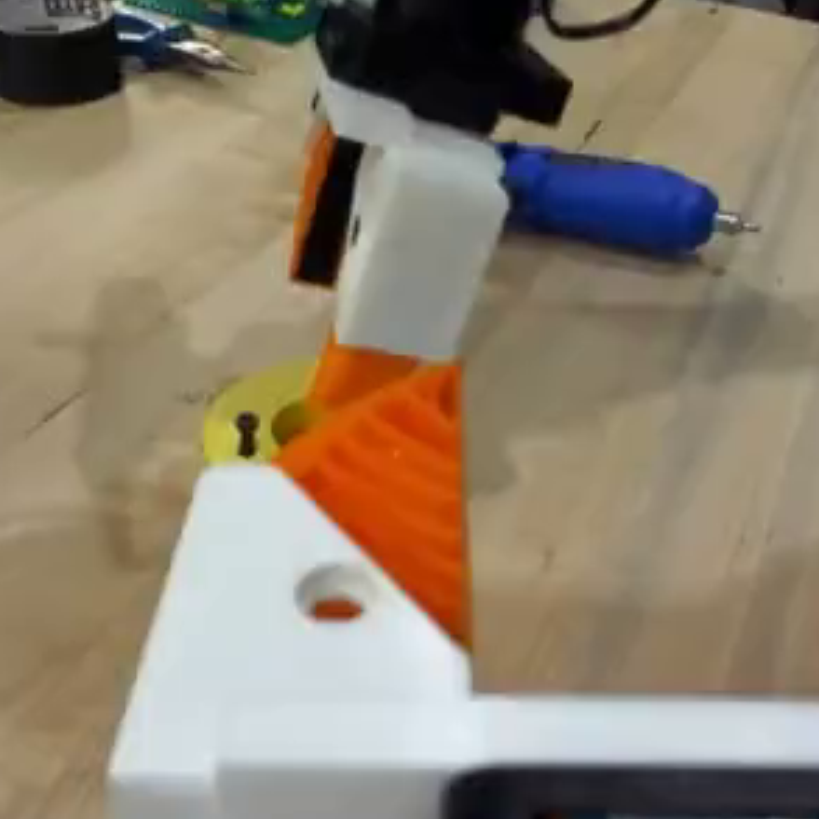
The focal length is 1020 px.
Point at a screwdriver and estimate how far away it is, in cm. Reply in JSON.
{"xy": [605, 202], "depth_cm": 54.5}
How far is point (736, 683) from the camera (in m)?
0.340
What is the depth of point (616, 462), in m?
0.424
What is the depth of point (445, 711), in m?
0.103
